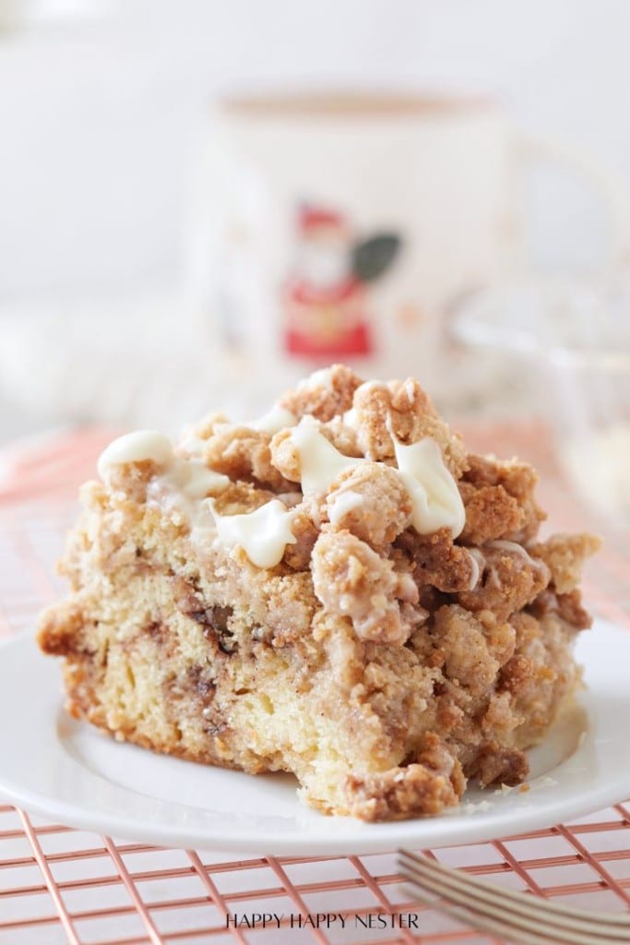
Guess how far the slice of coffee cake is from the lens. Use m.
0.358 m.
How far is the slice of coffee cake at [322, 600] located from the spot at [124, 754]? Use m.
0.059 m.
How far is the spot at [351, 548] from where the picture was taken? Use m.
0.356 m.
